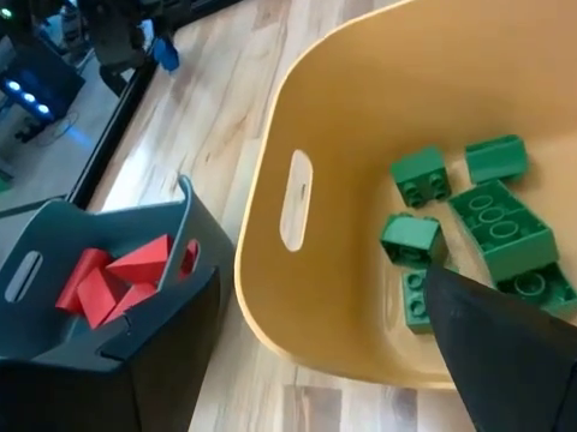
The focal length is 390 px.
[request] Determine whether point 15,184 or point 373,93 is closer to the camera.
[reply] Point 373,93
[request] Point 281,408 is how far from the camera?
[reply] 24.2 centimetres
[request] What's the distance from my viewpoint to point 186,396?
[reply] 8.2 centimetres
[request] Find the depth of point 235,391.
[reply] 26.2 centimetres
